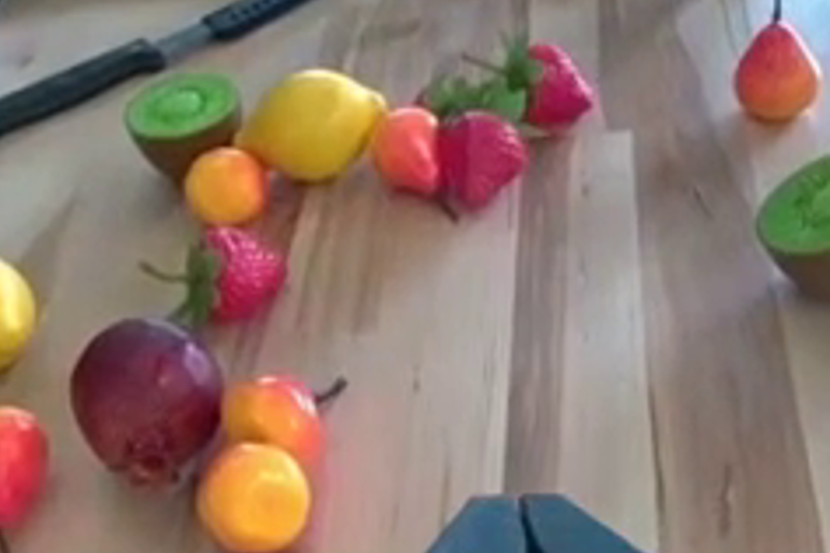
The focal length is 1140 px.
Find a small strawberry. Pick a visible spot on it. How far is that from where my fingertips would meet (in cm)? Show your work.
Where the fingertips would meet: at (535, 532), depth ≈ 10.9 cm
Small strawberry: at (236, 267), depth ≈ 39.7 cm
Forward = object depth − fingertip depth = 39.7 − 10.9 = 28.8 cm
Right of the fingertips ≈ -7.6 cm
Down from the fingertips ≈ -4.3 cm
Total distance = √(forward² + right² + down²) = √(28.8² + (-7.6)² + (-4.3)²) = 30.1 cm
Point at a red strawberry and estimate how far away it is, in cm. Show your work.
Location: (478, 141)
Edge pixels: (478, 109), (487, 200)
Apparent size = √((487 − 478)² + (200 − 109)²) = 91 px
Actual size ≈ 3.4 cm
Depth = focal length × actual size ÷ apparent size = 1140 × 3.4 ÷ 91 = 42.6 cm
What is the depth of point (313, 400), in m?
0.37
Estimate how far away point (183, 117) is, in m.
0.46
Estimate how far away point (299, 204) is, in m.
0.45
